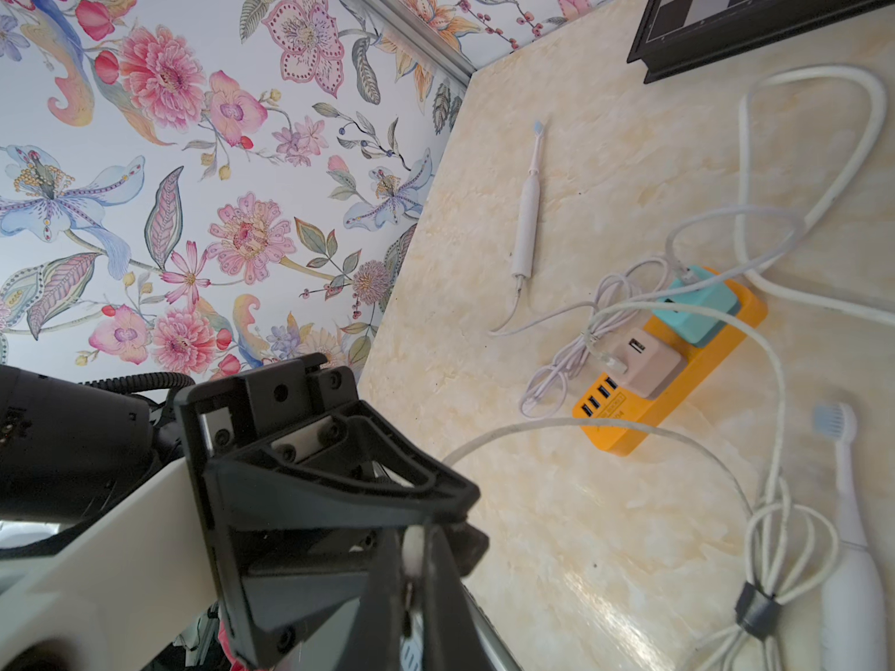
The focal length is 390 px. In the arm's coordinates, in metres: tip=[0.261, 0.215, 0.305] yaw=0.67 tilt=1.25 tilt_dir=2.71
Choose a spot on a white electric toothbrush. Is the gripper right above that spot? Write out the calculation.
White electric toothbrush: at (849, 579)
Where the gripper would land: (790, 580)
Offset right in the image ~ 0.028 m
Offset up in the image ~ 0.000 m
Image right, in the arm's axes = (cos(yaw), sin(yaw)) = (cos(0.67), sin(0.67)) = (0.784, 0.621)
Image up, in the arm's axes = (-sin(yaw), cos(yaw)) = (-0.621, 0.784)
Move = offset right * image right + offset up * image up = 0.028 * (0.784, 0.621) + 0.000 * (-0.621, 0.784) = (0.022, 0.017) m
New position = tip + move = (0.261, 0.215) + (0.022, 0.017) = (0.283, 0.232) m
Length of the move = sqrt(0.022**2 + 0.017**2) = 0.028 m
Lined up (within 0.02 m)? 0.028 >= 0.02, so no
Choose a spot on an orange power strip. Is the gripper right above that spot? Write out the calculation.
Orange power strip: at (686, 381)
Where the gripper would land: (790, 580)
Offset right in the image ~ -0.010 m
Offset up in the image ~ 0.126 m
Image right, in the arm's axes = (cos(yaw), sin(yaw)) = (cos(0.67), sin(0.67)) = (0.784, 0.621)
Image up, in the arm's axes = (-sin(yaw), cos(yaw)) = (-0.621, 0.784)
Move = offset right * image right + offset up * image up = -0.010 * (0.784, 0.621) + 0.126 * (-0.621, 0.784) = (-0.086, 0.093) m
New position = tip + move = (0.261, 0.215) + (-0.086, 0.093) = (0.175, 0.308) m
Length of the move = sqrt((-0.086)**2 + 0.093**2) = 0.127 m
Lined up (within 0.02 m)? 0.127 >= 0.02, so no
